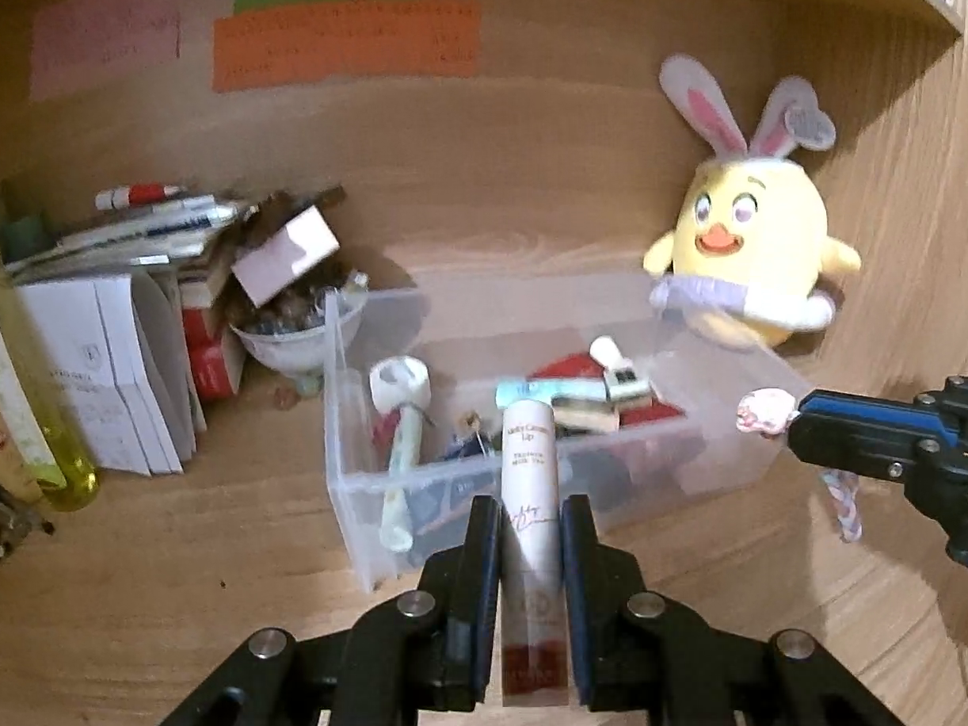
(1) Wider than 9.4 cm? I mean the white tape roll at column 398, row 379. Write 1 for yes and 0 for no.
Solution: 0
